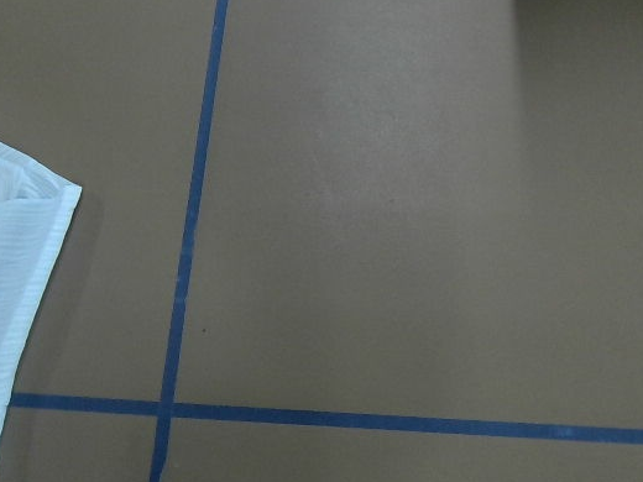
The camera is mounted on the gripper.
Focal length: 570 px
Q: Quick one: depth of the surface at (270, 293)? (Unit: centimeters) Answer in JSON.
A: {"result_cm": 43.1}
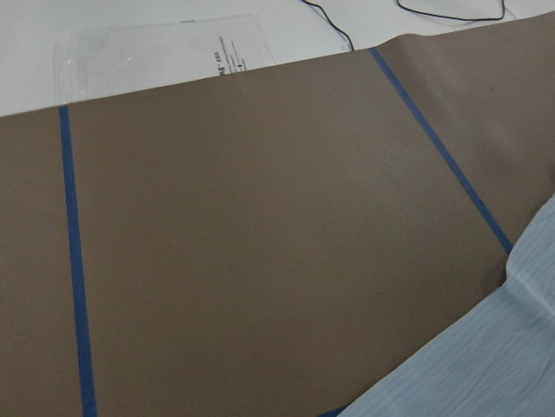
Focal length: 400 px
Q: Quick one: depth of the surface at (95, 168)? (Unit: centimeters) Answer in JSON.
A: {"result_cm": 37.8}
